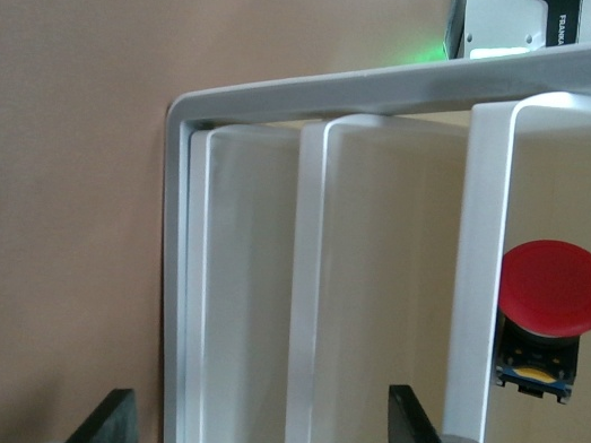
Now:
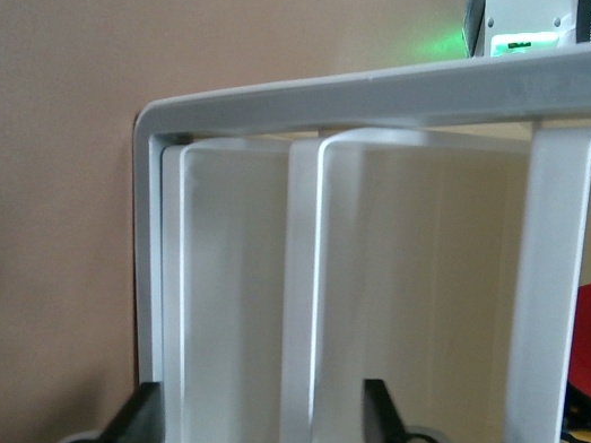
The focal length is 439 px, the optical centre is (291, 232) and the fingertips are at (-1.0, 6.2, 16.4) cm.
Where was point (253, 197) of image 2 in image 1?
[266, 173]
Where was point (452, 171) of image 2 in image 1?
[434, 154]
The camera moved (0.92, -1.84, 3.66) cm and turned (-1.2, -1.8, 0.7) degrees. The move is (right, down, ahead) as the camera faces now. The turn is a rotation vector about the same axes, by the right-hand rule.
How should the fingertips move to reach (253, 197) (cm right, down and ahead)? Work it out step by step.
In image 1: (266, 173)
Lens distortion: small
Corrected for the turn = (266, 173) rotated by (1.2, 1.8, -0.7) degrees = (279, 164)
Disparity in y = 164 - 197 = -33 px
Pixels from centre = 164 - 232 = -68 px
Depth = (focal length · move down - pixels from centre · move ahead) / disparity = (439 · (-1.84) - (-68) · 3.66) / (-33) = (-807.76 - (-248.88)) / (-33) = -558.88 / (-33) = 16.9 cm
Right of the camera = (x - centre x) · depth / focal length = (253 - 291) · 16.9 / 439 = -1.5 cm
Down from the camera = (y - centre y) · depth / focal length = (197 - 232) · 16.9 / 439 = -1.3 cm
Offset = (right, down, depth) - fingertips = (-1.5, -1.3, 16.9) - (-1.0, 6.2, 16.4) = (-0.5, -7.5, 0.5) cm
Between the fingers? no
